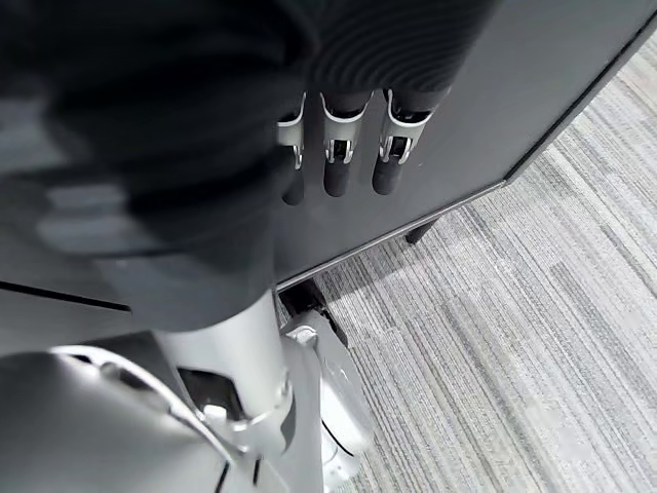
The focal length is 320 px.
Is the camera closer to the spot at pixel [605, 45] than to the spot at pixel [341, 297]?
Yes.
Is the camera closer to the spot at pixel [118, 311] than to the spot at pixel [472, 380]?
Yes.
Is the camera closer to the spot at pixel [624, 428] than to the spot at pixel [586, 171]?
Yes.
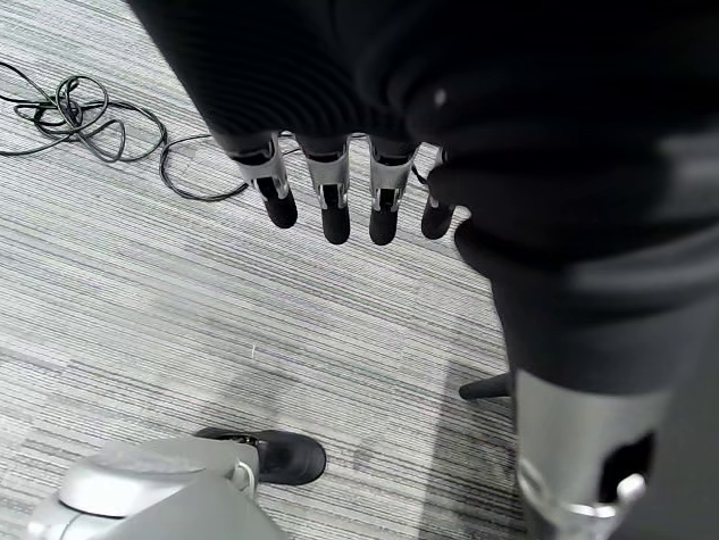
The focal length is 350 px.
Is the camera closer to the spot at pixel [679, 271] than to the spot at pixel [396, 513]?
Yes.
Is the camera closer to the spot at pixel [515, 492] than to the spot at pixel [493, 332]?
Yes.
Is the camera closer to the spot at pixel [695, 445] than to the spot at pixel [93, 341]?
Yes.
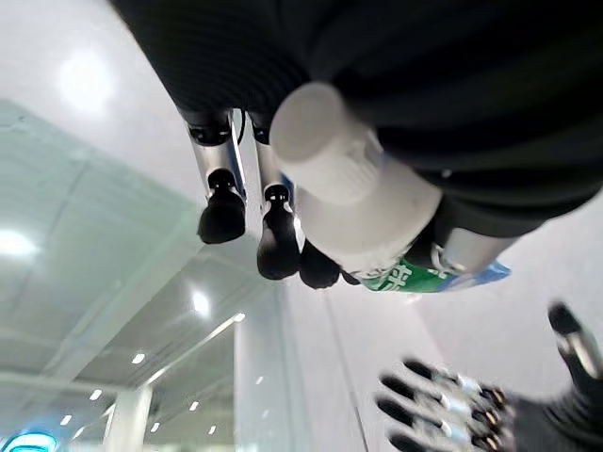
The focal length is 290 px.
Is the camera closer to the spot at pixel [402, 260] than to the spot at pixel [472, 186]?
No.
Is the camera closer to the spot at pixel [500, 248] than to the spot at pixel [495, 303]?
Yes.
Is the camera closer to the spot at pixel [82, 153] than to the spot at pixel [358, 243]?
No.
